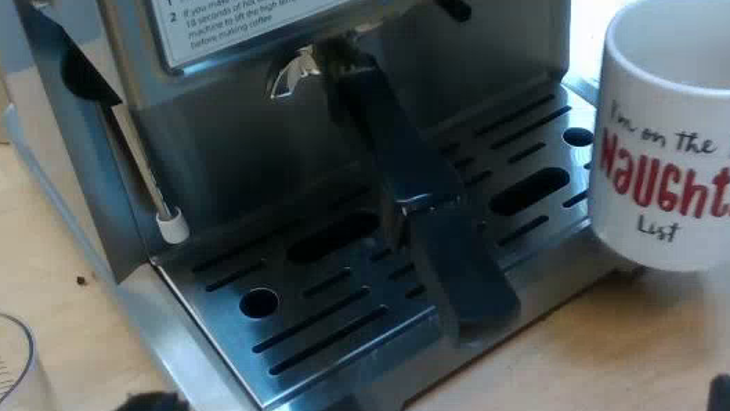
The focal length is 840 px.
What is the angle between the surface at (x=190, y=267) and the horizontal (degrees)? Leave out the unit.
5
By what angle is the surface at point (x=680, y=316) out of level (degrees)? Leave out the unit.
0
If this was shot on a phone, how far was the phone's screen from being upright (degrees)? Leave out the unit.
45
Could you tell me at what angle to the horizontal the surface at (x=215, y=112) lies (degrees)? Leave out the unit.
90
